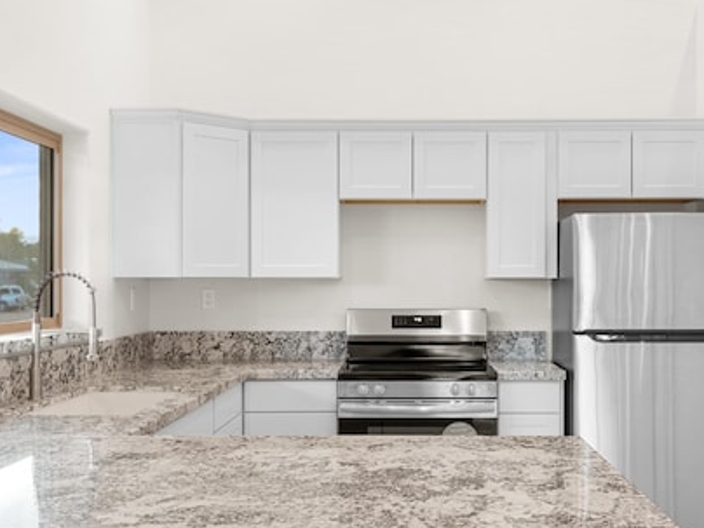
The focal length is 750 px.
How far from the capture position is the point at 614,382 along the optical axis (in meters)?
3.39

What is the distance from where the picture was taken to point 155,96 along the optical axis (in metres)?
4.41

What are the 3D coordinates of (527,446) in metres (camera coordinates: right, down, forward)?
(0.41, 0.43, 1.71)

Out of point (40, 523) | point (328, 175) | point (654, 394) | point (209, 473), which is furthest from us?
point (328, 175)

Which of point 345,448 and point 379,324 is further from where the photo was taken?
point 379,324

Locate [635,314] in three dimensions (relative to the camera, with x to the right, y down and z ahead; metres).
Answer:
(1.31, 0.23, 3.38)

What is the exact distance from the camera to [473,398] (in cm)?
359

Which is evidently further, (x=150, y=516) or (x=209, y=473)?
(x=209, y=473)

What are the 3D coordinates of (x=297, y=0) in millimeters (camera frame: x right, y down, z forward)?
(-307, -1497, 4402)

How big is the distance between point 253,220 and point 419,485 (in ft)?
9.06

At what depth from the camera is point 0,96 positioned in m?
2.80

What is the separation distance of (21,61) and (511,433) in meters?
2.62

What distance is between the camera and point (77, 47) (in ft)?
11.1

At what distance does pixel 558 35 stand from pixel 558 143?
0.79 meters

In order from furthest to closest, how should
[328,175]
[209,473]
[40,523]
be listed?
1. [328,175]
2. [209,473]
3. [40,523]

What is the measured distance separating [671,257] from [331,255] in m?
1.68

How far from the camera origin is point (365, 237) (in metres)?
4.28

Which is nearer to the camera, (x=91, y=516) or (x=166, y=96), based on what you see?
(x=91, y=516)

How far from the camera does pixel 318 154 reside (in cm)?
396

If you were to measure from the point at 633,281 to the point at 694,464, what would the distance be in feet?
2.91

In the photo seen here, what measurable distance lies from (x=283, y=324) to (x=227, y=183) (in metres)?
0.89

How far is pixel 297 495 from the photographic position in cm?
129

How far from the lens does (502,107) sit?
4259mm
